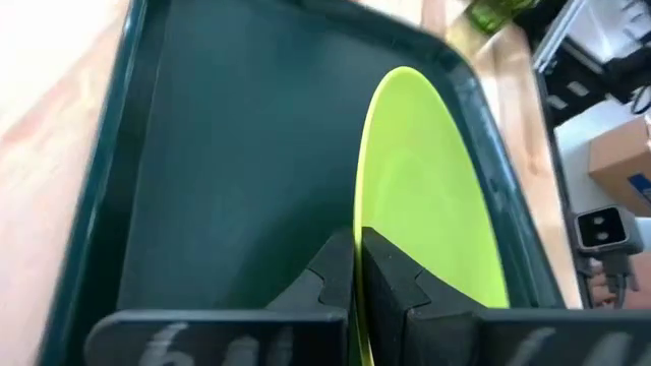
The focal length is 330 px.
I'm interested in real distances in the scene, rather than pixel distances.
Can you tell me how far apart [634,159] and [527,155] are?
2.694 metres

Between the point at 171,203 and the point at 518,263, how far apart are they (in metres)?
0.298

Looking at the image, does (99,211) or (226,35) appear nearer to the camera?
(99,211)

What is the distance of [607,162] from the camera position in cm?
245.7

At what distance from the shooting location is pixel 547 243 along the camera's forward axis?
13.90 inches

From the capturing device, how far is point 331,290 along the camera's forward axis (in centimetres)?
6.4

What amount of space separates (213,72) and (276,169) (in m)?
0.088

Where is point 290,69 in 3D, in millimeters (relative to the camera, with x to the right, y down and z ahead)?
(-32, -100, 283)

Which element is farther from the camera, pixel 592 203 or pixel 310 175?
pixel 592 203

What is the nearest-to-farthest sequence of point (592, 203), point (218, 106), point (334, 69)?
point (218, 106) → point (334, 69) → point (592, 203)

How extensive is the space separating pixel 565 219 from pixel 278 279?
35.5 centimetres

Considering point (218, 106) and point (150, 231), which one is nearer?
point (150, 231)

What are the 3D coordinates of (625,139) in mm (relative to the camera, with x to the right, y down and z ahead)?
(2269, -350, 2484)

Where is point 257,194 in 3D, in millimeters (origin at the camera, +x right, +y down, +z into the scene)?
(-47, 6, 220)

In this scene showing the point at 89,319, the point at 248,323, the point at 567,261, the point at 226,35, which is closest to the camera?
the point at 248,323

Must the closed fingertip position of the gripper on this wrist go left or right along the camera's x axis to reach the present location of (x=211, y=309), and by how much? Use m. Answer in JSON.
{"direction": "left", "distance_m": 0.073}

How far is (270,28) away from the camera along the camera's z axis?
0.964ft

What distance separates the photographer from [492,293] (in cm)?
18.7

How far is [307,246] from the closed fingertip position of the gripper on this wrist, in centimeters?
11.5

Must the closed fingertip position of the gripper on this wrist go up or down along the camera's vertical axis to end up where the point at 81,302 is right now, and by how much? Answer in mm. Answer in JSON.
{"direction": "down", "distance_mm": 31}

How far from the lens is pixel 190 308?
0.173 m

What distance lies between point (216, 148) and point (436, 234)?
0.488 ft

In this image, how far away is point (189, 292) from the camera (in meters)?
0.176

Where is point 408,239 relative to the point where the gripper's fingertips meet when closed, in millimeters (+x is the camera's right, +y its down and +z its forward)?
(29, 7, 50)

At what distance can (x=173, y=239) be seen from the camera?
0.602 ft

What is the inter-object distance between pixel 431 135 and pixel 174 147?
15.6cm

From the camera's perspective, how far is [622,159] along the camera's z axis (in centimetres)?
236.7
